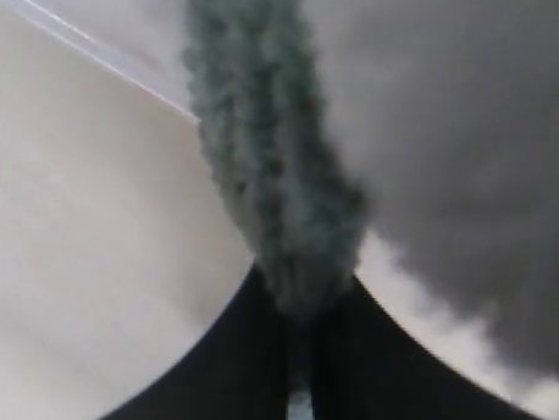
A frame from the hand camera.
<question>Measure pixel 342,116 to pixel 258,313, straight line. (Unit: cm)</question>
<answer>8.8 cm.</answer>
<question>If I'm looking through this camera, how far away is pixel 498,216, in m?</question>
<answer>0.183 m.</answer>
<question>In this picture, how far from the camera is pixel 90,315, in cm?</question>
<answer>18.9 cm.</answer>
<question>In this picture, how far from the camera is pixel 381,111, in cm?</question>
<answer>16.7 cm.</answer>
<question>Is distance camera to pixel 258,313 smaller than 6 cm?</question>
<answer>No.</answer>
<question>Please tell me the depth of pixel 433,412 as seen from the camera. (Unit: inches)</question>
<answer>2.5 in.</answer>
